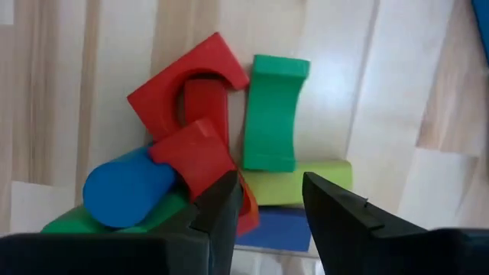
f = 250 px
Horizontal move in the image needed to bring the green block at (x=279, y=72) to the blue block at (x=127, y=183): left.
Toward the blue block at (x=127, y=183), the green block at (x=279, y=72) must move in the image in this vertical direction: down.
